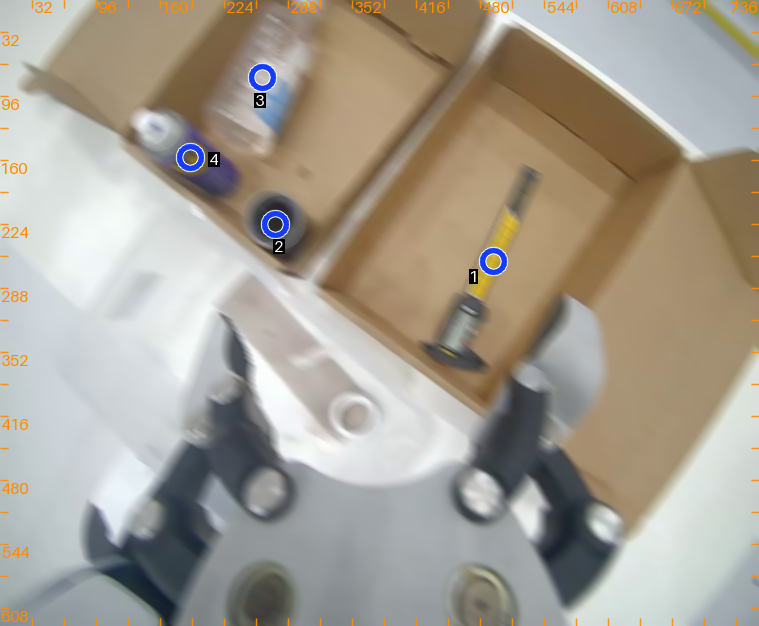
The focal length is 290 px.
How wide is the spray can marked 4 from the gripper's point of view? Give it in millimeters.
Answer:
41 millimeters
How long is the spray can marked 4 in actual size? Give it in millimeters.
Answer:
105 millimeters
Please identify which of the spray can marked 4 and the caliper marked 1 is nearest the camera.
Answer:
The spray can
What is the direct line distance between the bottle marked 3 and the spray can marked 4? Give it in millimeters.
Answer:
105 millimeters
